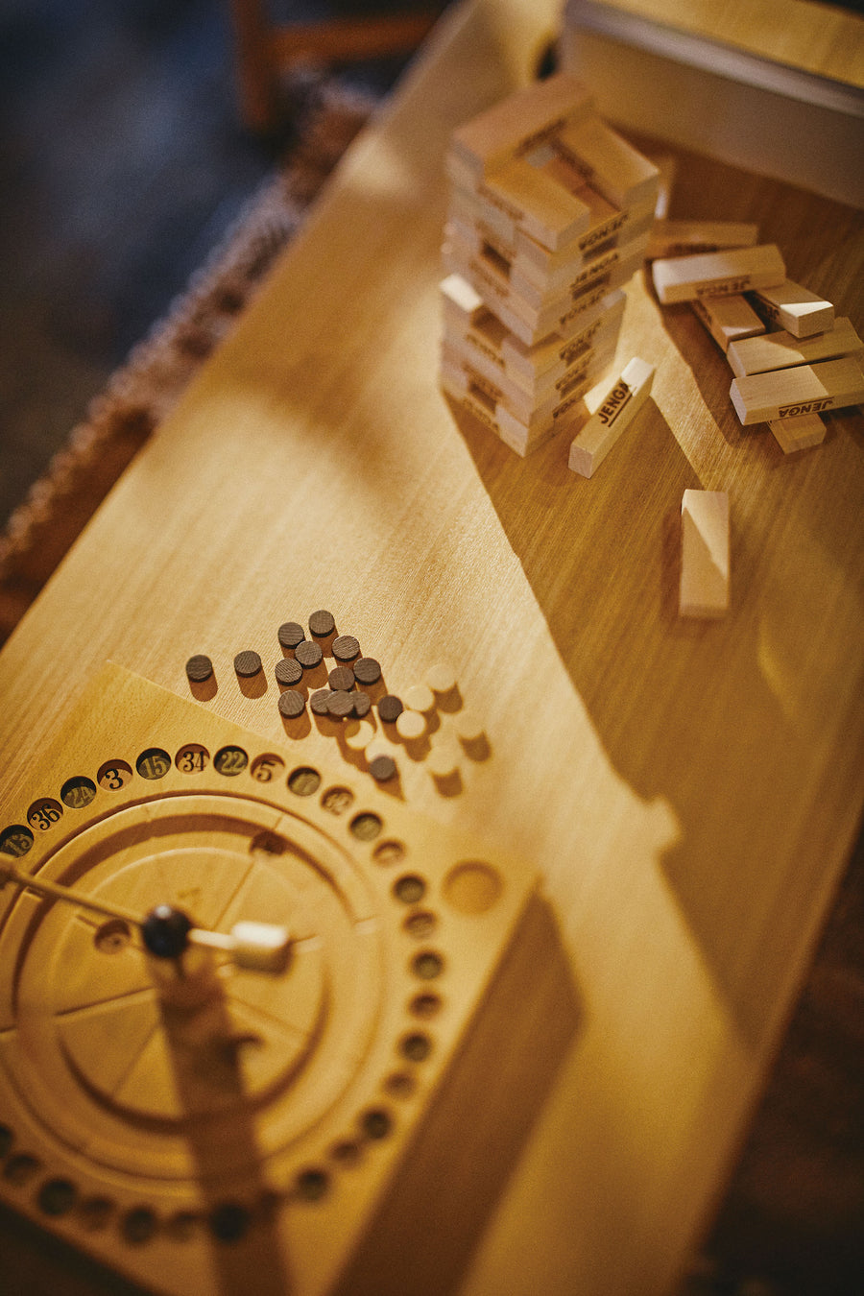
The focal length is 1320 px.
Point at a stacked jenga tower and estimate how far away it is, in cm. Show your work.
Pixel: (539, 256)
Edges: (514, 448), (564, 73)
Apparent span = √((564 − 514)² + (448 − 73)²) = 378 px
Actual span ≈ 17.8 cm
Depth = focal length × actual span / apparent span = 1320 × 17.8 / 378 = 62.2 cm
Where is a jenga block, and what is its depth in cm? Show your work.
Pixel: (519, 122)
Edges: (457, 157), (585, 87)
Apparent span = √((585 − 457)² + (157 − 87)²) = 146 px
Actual span ≈ 6.7 cm
Depth = focal length × actual span / apparent span = 1320 × 6.7 / 146 = 60.6 cm
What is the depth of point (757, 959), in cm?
55.6
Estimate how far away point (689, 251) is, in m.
0.727
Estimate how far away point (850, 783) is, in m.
0.586
